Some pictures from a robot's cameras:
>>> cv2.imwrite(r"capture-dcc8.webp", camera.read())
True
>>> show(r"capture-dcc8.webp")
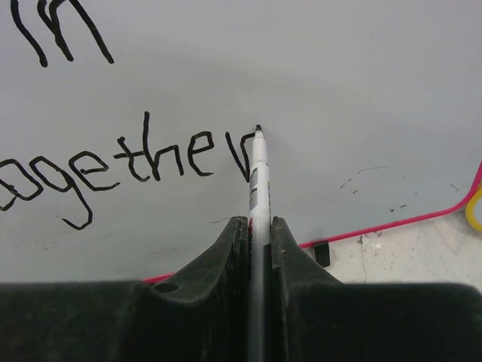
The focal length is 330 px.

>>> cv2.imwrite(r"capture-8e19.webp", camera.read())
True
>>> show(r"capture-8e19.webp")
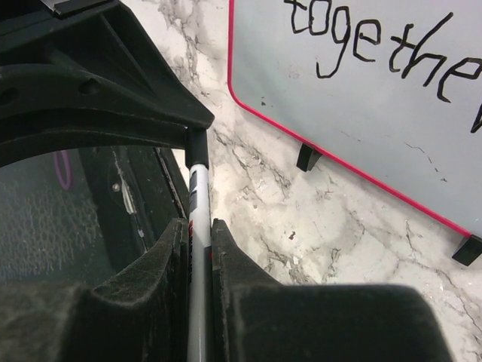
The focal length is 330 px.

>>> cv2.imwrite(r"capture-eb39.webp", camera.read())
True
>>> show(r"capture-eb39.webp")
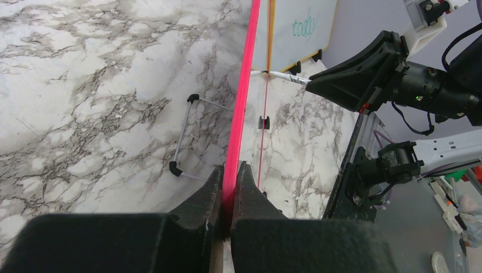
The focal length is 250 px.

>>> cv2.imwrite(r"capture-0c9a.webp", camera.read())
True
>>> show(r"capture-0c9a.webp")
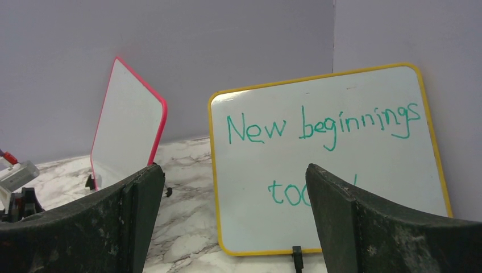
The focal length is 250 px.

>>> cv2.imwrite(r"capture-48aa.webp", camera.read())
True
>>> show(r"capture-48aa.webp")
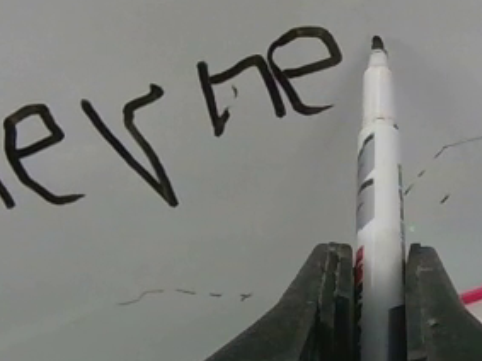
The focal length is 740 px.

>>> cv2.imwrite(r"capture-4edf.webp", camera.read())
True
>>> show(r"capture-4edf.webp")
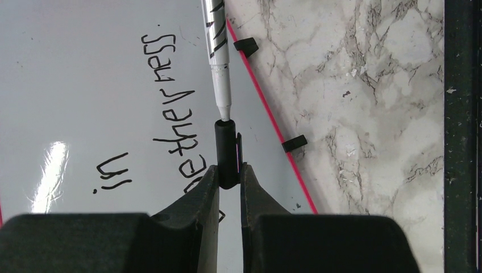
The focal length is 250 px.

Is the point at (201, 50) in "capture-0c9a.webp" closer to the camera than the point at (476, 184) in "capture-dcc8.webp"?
no
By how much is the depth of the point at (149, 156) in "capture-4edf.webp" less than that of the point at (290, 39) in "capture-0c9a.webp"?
0.39 m
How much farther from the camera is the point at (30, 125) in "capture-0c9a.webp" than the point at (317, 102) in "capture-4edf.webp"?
0.41 m
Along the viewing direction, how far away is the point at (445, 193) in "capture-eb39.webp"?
roughly 0.90 m
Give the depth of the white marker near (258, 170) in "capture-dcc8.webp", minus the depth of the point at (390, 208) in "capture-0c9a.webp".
0.08 m
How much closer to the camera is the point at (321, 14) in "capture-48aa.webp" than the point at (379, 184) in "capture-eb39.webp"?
0.49 m
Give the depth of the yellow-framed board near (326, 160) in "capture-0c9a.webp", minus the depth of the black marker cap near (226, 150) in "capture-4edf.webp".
0.26 m
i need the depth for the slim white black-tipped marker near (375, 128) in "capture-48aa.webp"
roughly 0.17 m
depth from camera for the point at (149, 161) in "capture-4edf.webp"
roughly 0.26 m
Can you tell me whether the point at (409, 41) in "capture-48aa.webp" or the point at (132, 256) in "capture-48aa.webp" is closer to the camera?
the point at (409, 41) in "capture-48aa.webp"
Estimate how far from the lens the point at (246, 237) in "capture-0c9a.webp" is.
roughly 0.40 m
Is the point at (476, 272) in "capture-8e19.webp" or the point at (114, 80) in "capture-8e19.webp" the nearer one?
the point at (114, 80) in "capture-8e19.webp"
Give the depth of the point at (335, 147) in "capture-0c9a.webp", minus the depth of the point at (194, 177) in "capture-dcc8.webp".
0.17 m
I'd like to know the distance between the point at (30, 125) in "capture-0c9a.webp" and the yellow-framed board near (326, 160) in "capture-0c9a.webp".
roughly 0.83 m
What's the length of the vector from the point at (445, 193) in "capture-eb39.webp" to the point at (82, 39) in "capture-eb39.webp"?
roughly 1.17 m
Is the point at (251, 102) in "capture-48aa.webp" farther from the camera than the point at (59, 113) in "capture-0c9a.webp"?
no
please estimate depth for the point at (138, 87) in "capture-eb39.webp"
roughly 0.39 m
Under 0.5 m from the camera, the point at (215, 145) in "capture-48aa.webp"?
yes
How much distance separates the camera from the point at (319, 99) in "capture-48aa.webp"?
roughly 0.21 m
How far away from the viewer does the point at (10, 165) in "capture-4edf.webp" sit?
roughly 0.23 m
